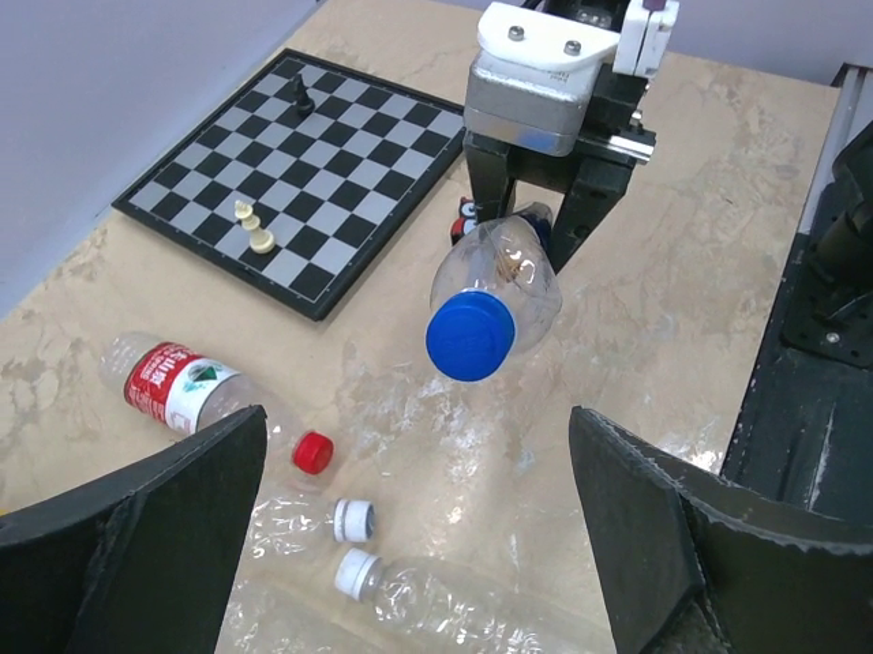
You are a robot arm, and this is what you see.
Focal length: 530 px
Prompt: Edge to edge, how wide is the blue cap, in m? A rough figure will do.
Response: 0.03m

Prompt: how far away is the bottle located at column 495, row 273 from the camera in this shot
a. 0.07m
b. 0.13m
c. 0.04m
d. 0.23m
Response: d

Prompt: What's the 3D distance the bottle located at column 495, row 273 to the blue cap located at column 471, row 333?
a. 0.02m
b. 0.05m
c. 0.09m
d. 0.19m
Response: b

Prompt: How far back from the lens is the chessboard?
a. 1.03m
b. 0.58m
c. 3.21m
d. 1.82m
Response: b

